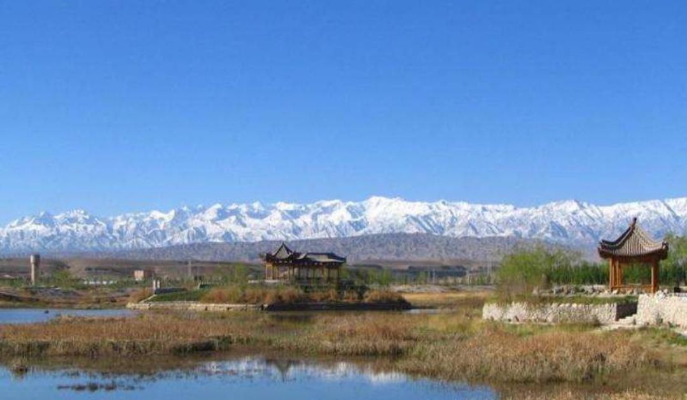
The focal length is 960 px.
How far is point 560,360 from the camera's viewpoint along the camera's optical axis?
29641 millimetres

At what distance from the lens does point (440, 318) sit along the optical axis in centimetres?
5197

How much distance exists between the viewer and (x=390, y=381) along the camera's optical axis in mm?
29938

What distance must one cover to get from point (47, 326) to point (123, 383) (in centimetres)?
1634

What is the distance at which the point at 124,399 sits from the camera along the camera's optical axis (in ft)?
87.8

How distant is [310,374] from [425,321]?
2055 centimetres

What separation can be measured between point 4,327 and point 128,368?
49.5 feet

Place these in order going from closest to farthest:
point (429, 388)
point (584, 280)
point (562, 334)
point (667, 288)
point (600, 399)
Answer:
point (600, 399)
point (429, 388)
point (562, 334)
point (667, 288)
point (584, 280)

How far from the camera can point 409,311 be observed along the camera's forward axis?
242 feet

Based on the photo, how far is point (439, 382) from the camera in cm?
2933

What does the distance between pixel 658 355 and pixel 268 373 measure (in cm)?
1316

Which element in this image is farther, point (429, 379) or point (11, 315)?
point (11, 315)

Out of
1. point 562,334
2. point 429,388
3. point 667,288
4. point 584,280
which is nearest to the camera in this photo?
point 429,388

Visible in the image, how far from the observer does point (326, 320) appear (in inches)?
2142

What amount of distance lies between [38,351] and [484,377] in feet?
55.7

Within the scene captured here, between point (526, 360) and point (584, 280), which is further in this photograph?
point (584, 280)

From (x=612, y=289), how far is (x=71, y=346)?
28.3 meters

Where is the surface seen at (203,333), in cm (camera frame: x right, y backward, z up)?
(-612, -4188, -586)

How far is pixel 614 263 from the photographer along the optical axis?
2042 inches

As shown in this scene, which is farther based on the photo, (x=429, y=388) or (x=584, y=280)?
(x=584, y=280)

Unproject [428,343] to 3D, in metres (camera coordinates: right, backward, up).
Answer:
(3.38, -37.97, -5.69)

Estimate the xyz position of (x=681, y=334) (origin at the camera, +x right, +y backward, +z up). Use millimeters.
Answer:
(12610, -35625, -5030)

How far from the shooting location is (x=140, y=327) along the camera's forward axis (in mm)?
41875
